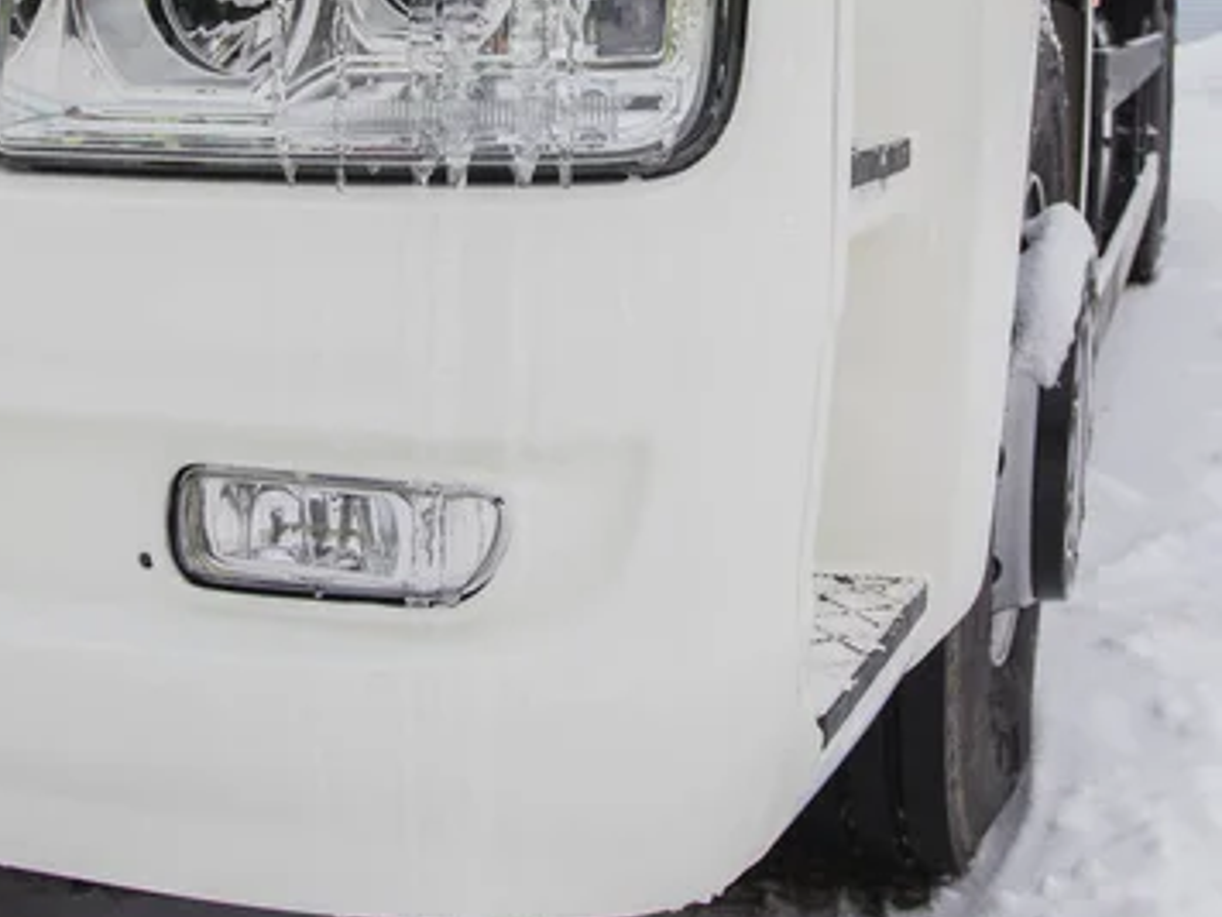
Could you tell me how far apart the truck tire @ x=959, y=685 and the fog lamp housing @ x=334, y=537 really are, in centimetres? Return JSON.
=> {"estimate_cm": 96.4}
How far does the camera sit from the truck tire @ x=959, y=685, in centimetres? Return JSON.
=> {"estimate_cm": 249.9}
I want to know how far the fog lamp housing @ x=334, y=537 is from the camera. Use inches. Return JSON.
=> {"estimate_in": 67.3}
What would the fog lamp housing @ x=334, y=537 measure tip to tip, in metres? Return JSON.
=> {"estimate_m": 0.195}
